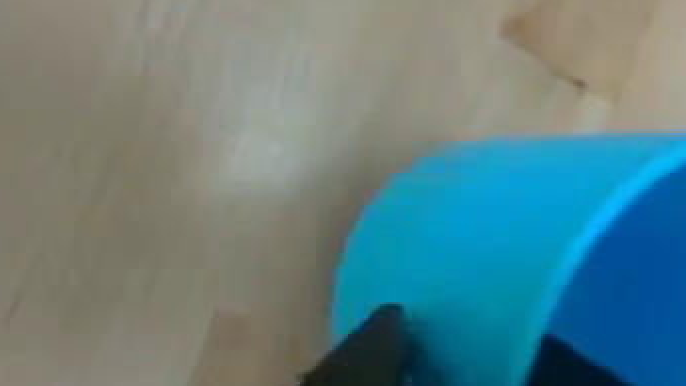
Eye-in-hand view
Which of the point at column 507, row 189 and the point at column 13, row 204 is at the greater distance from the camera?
the point at column 13, row 204
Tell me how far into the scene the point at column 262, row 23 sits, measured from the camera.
approximately 15.0 cm
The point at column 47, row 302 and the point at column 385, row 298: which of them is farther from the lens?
the point at column 47, row 302
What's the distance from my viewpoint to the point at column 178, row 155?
approximately 14.6 cm
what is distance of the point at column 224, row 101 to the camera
approximately 14.8 cm
